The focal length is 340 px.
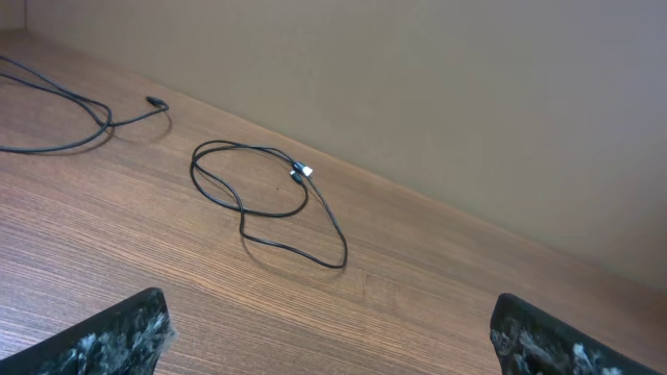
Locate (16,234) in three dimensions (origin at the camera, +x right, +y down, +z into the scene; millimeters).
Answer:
(-251, 37, 264)

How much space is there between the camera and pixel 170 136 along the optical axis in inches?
18.48

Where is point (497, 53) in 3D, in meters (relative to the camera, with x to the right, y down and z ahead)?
(0.266, -0.220, 0.546)

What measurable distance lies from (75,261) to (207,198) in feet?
0.484

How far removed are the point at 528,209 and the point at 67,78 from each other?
0.827 metres

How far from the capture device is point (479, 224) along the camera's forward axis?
64.7cm

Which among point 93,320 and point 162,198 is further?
point 162,198

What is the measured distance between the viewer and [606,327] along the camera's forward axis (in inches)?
20.12

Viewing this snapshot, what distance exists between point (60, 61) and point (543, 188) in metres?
0.864

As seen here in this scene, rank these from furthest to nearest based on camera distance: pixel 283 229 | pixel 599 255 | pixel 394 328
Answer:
pixel 599 255 → pixel 283 229 → pixel 394 328

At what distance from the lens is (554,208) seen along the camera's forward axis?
669 millimetres

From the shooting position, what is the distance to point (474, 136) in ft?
2.011

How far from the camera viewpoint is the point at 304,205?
18.08 inches

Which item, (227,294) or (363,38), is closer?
(227,294)

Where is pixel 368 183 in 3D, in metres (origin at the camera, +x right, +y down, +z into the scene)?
(0.061, -0.009, 0.600)

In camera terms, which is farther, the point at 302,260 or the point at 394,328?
the point at 302,260

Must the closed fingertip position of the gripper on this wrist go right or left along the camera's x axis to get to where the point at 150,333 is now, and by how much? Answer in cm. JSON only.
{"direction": "left", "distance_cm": 4.6}

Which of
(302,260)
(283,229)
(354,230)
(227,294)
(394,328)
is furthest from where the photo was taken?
(354,230)

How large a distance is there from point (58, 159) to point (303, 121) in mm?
370

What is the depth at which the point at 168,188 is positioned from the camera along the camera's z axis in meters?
0.381

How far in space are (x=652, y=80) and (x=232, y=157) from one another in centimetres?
68.2

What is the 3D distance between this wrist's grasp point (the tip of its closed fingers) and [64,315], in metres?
0.236

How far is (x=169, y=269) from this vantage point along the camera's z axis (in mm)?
294

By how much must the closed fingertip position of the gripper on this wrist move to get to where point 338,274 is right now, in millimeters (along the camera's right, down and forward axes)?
(5, 61, 279)

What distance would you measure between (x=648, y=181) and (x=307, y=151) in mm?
642

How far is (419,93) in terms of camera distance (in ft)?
1.916

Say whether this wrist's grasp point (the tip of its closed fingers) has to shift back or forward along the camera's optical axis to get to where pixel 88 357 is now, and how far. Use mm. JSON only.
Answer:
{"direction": "back", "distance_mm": 30}
